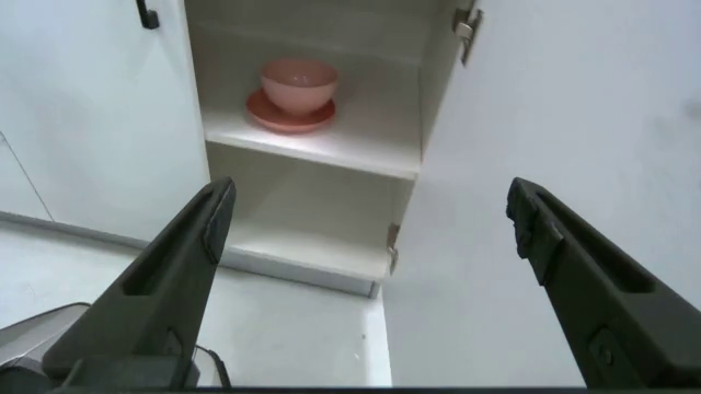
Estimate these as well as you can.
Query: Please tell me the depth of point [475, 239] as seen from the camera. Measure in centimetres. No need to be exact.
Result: 35
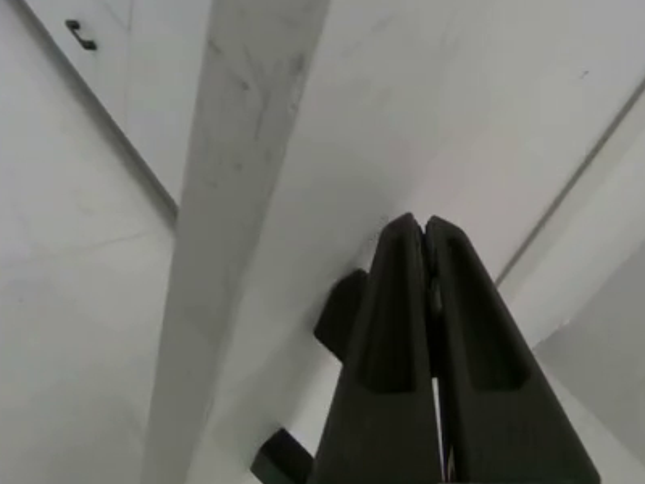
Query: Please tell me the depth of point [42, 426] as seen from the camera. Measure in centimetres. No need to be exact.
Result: 73
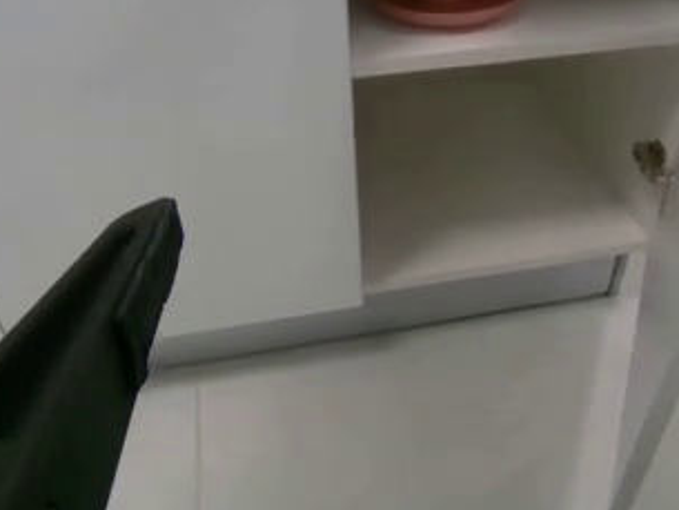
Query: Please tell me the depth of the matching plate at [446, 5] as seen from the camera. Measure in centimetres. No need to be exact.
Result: 71
